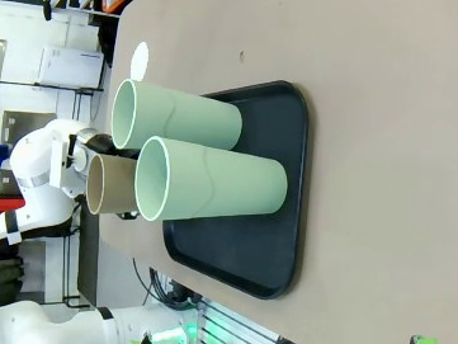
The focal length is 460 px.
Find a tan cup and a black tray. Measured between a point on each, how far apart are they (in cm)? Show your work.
Tan cup: pixel (109, 185), depth ≈ 59.9 cm
Black tray: pixel (248, 251), depth ≈ 59.9 cm
Offset in the image plane ≈ 20.9 cm
Depth offset = 59.9 − 59.9 = 0.0 cm
Straight-line distance = √(offset in the image plane² + depth offset²) = √(20.9² + 0.0²) = 20.9 cm
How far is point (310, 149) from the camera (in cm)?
50.8
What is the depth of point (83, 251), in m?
4.181
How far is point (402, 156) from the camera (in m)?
0.410
